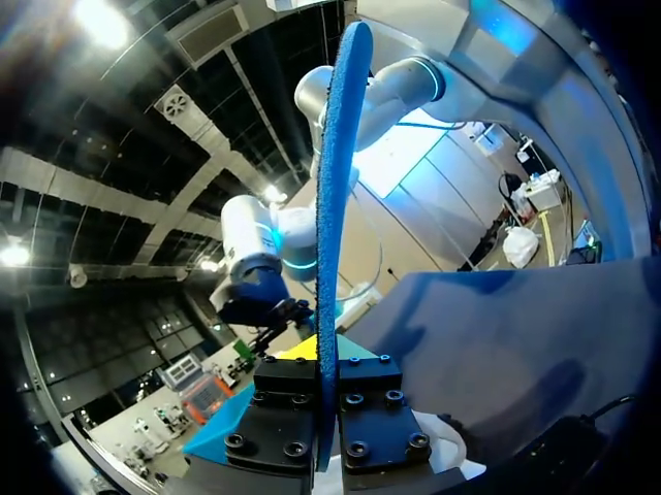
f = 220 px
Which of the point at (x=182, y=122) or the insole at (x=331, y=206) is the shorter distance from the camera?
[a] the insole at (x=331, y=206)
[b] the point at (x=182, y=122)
a
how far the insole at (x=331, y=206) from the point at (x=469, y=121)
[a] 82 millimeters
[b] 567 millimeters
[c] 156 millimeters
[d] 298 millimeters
b
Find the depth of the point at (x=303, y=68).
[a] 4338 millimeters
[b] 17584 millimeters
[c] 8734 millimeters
a
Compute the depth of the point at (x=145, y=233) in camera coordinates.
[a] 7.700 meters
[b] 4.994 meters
b
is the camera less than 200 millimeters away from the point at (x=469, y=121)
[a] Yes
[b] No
b
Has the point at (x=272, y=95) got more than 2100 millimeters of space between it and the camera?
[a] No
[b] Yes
b
